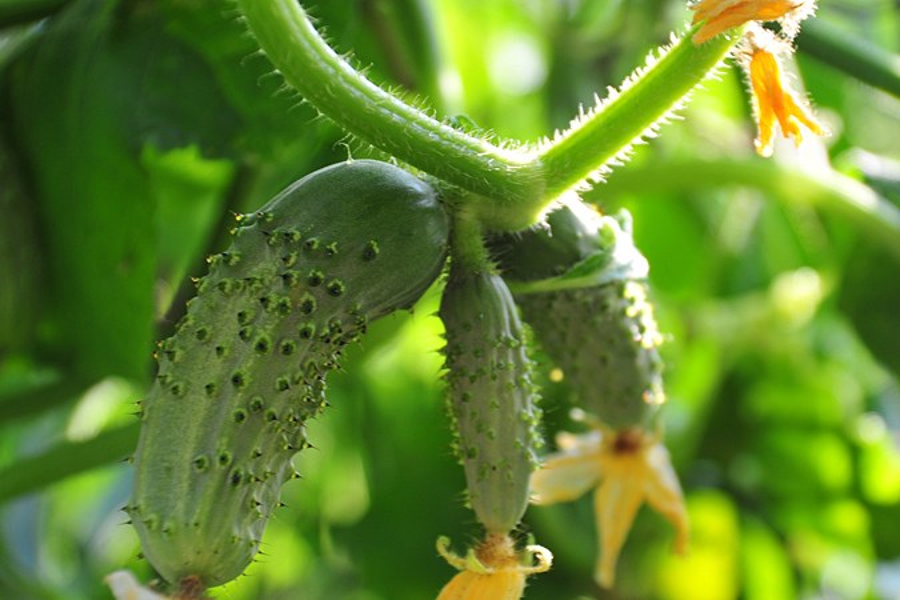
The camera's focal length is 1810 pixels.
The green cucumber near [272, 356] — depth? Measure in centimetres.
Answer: 29.9
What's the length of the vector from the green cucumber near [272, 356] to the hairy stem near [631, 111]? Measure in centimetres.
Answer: 7.4
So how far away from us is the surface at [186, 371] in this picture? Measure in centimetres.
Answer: 29.6
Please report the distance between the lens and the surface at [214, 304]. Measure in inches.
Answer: 11.9
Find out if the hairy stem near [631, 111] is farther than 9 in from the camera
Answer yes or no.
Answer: Yes.
